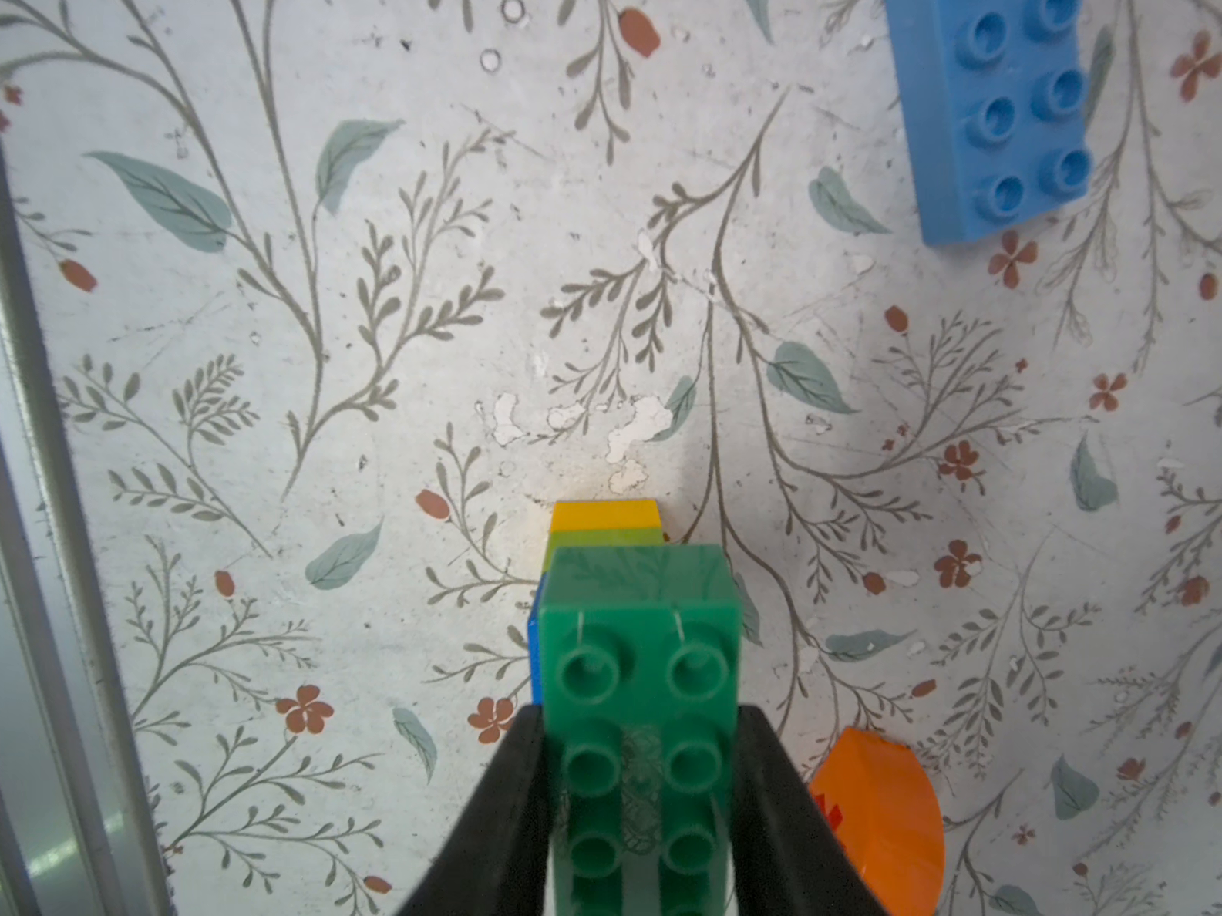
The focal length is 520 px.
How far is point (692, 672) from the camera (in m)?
0.079
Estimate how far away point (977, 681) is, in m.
0.194
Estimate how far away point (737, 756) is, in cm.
8.4
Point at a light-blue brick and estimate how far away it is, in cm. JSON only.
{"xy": [992, 82], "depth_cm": 12.3}
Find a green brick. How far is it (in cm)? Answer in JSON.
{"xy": [642, 609], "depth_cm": 7.7}
